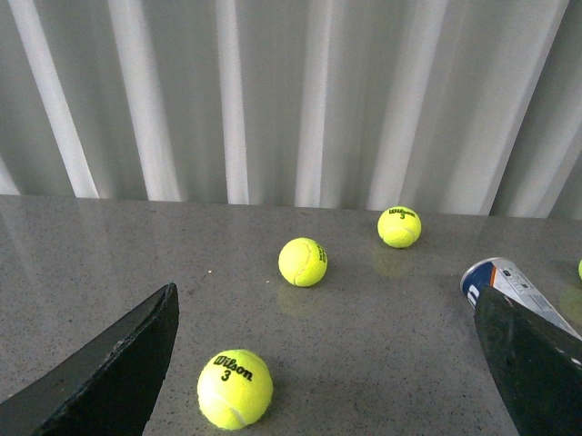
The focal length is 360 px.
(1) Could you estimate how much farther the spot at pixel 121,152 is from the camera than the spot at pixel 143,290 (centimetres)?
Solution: 20.2 cm
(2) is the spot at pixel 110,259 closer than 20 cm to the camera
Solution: no
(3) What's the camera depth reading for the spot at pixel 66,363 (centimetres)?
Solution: 6.9 cm
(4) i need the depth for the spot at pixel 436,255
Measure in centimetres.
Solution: 59.8 cm
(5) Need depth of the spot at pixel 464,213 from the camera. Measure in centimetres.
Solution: 72.7 cm
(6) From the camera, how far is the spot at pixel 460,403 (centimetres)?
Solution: 36.9 cm
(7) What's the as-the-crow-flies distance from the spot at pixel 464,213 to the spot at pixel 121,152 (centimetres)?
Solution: 68.3 cm
